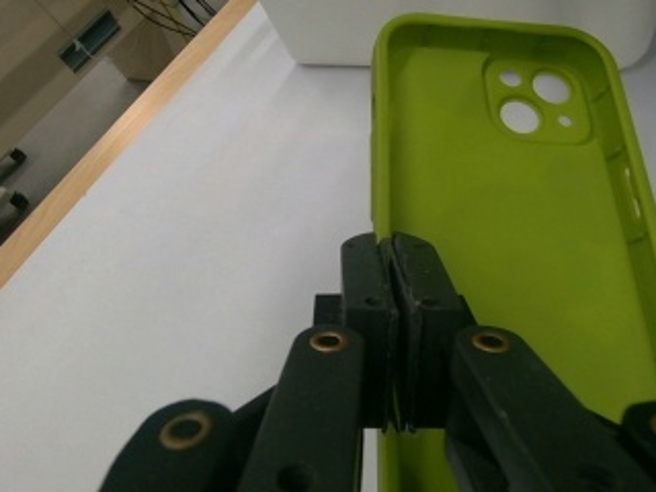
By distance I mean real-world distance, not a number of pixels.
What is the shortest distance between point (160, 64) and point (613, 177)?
189.2 centimetres

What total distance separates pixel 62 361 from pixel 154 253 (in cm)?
9.2

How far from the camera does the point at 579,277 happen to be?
10.1 centimetres

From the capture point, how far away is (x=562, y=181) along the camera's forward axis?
116 mm

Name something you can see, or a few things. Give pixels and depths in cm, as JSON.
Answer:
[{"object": "case", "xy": [521, 247], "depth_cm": 10.4}]

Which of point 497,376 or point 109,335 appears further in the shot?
point 109,335

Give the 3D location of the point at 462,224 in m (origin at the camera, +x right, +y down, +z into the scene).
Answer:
(0.032, -0.005, 0.106)

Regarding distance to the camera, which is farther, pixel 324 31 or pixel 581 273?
pixel 324 31

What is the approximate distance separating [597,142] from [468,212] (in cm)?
5.0

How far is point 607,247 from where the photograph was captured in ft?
0.347

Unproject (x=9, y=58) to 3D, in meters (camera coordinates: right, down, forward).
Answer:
(-0.846, -0.499, 1.194)

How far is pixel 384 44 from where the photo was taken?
0.122 m

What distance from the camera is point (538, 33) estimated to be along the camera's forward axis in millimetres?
130

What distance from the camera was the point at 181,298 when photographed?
11.41 inches

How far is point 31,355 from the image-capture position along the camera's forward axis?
0.311 m

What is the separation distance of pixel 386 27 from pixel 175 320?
0.724 ft

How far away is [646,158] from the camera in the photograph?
224mm

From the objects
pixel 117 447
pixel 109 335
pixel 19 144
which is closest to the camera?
pixel 117 447
